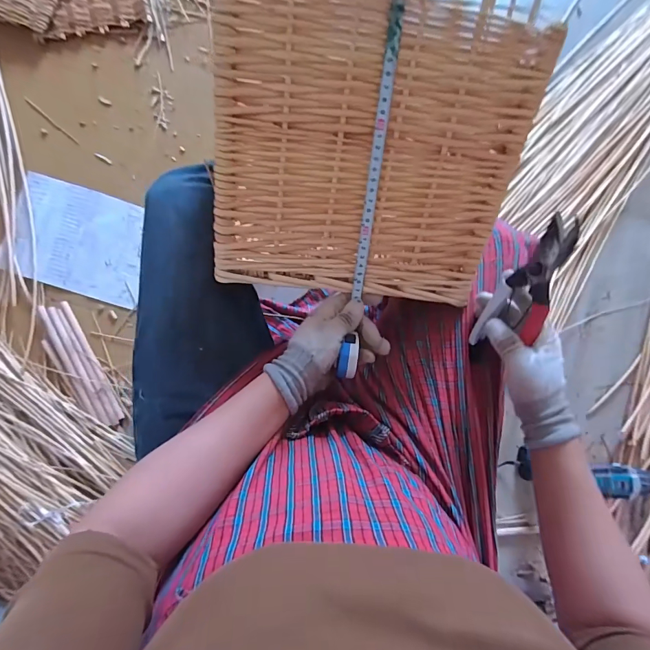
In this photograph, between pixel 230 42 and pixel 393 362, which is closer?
pixel 230 42

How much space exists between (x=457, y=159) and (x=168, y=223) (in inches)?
12.73

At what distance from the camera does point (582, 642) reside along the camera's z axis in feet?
1.019

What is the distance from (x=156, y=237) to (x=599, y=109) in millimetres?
984

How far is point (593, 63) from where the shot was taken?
0.909 m

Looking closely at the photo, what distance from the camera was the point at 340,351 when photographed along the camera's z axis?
0.431 metres

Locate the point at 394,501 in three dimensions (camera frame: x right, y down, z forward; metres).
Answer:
(0.065, 0.165, 0.340)

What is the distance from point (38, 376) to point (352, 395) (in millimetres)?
671

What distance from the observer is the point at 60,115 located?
2.923 feet

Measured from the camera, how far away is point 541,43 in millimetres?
367

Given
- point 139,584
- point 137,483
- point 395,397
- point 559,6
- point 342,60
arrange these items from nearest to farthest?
point 139,584 → point 137,483 → point 342,60 → point 395,397 → point 559,6

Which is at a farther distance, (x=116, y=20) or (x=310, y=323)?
(x=116, y=20)

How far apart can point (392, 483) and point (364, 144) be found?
0.337 metres

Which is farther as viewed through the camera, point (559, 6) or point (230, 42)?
point (559, 6)

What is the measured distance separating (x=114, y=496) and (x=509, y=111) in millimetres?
512

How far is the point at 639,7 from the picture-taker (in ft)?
3.051

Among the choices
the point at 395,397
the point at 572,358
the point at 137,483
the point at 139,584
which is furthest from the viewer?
the point at 572,358

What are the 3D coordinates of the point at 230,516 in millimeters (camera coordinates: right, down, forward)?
(-83, 170, 328)

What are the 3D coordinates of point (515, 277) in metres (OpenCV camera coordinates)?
(0.209, -0.050, 0.418)

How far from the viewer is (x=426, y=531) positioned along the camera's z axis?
322 millimetres

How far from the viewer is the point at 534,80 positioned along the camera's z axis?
1.237 feet

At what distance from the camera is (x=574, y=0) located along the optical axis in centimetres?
94.6

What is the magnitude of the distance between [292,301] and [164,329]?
0.431 metres
